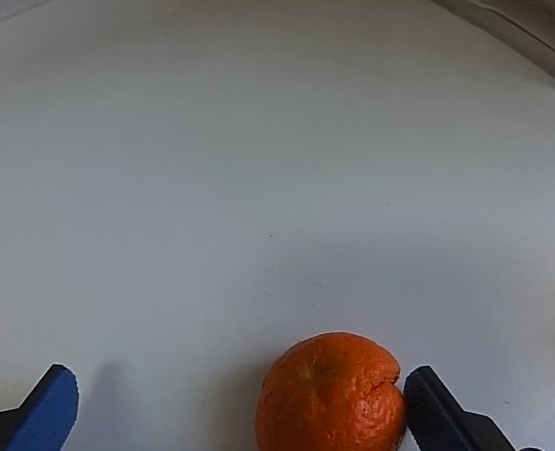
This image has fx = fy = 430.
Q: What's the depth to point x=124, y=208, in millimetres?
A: Depth: 169 millimetres.
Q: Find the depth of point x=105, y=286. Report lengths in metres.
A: I'd say 0.145 metres.
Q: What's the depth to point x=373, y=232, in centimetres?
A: Point x=373, y=232 sits about 15.8 centimetres away.
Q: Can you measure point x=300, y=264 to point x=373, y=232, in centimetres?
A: That's roughly 3.1 centimetres.
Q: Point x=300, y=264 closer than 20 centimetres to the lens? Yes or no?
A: Yes
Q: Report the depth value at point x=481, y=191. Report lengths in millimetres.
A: The depth is 172 millimetres.
